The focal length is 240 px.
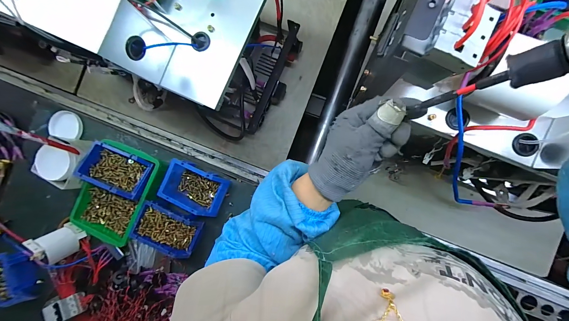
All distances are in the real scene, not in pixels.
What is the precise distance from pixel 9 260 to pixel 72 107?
18.03 inches

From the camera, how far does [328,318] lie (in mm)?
189

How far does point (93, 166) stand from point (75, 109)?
28.0 centimetres

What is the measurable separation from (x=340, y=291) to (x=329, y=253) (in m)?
0.038

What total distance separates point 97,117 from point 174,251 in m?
0.518

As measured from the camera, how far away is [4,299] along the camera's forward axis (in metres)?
0.661

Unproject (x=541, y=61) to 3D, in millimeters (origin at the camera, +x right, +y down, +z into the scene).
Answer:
(145, -55, 134)

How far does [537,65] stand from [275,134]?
57.5 centimetres

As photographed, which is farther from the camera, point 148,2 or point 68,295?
point 68,295

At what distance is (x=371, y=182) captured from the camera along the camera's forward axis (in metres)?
0.641

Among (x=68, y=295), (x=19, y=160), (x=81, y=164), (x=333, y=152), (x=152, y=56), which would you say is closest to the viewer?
(x=333, y=152)

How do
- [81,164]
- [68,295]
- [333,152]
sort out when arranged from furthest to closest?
[68,295]
[81,164]
[333,152]

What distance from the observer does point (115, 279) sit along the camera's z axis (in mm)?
660

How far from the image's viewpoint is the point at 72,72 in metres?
0.795

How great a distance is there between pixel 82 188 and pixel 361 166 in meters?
0.741

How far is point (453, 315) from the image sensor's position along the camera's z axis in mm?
190

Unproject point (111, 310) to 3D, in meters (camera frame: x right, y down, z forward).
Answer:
(-0.459, 0.397, 0.633)

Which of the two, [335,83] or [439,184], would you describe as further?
[335,83]

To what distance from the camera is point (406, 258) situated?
9.43 inches

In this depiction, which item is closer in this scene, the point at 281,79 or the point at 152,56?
the point at 152,56

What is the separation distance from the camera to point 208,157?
0.712 m

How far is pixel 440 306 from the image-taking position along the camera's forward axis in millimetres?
195

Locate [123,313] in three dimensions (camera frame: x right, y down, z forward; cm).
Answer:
(-42.0, 39.7, 62.2)
